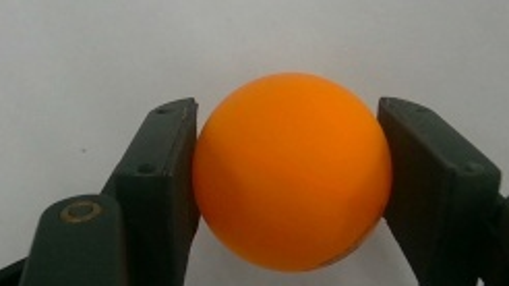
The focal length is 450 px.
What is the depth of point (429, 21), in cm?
13.4
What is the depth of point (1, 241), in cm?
13.9
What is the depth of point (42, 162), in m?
0.139
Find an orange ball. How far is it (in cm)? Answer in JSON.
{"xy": [290, 160], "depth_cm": 8.7}
